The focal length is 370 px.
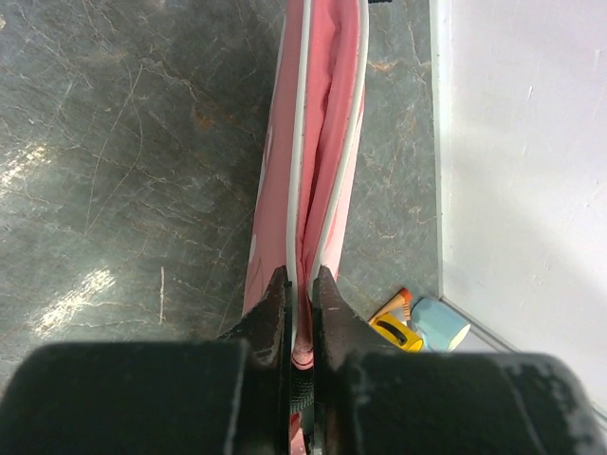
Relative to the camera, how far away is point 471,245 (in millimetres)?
716

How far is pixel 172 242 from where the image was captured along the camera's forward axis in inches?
12.65

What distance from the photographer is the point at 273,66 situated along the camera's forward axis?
29.8cm

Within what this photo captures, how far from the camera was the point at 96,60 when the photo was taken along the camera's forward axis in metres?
0.218

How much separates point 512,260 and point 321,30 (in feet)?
2.094

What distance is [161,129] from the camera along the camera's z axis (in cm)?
26.5

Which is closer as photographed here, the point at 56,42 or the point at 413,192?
the point at 56,42

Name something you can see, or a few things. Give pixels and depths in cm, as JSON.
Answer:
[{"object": "bag", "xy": [327, 142], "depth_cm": 14.4}]

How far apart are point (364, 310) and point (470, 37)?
17.92 inches

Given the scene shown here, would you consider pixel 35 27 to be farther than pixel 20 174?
No

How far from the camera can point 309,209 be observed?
14.8 cm

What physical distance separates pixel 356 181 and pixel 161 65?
265 millimetres

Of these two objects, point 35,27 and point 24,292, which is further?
point 24,292

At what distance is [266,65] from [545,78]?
291mm

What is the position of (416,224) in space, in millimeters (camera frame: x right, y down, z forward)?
(182, -8, 629)

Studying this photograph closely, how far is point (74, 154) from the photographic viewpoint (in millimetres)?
236

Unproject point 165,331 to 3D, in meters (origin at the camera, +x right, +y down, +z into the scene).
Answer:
(-0.144, 0.103, 0.371)

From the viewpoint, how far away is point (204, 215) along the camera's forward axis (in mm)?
329
